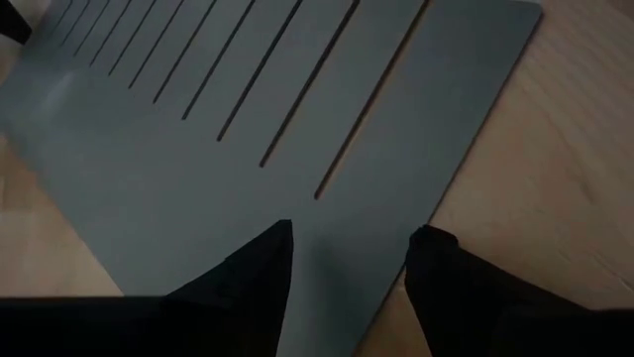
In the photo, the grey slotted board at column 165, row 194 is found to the left of the gripper.
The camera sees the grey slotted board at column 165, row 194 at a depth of 16.3 cm.
